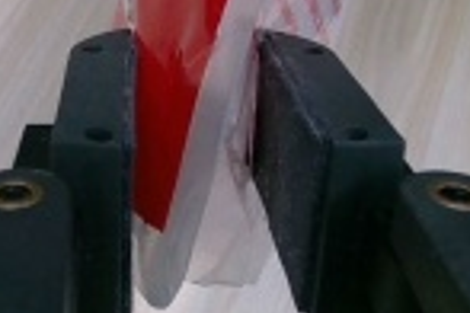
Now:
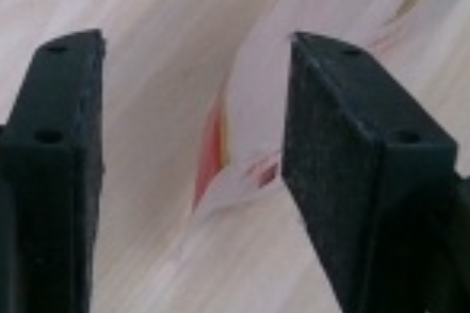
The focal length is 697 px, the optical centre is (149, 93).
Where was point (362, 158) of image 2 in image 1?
on the gripper
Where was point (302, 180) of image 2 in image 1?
on the gripper
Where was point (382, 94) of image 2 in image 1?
on the gripper
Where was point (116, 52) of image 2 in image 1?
out of view
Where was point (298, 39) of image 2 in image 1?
on the gripper
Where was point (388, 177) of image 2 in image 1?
on the gripper
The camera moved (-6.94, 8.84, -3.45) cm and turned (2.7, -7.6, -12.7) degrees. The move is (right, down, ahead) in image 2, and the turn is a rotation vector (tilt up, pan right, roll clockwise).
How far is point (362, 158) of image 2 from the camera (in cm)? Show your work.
Match in image 1: it moves with the camera, so can't triangulate
Depth by eye ~ 8.3 cm
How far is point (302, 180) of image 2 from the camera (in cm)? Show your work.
Match in image 1: it moves with the camera, so can't triangulate
Depth by eye ~ 10.9 cm
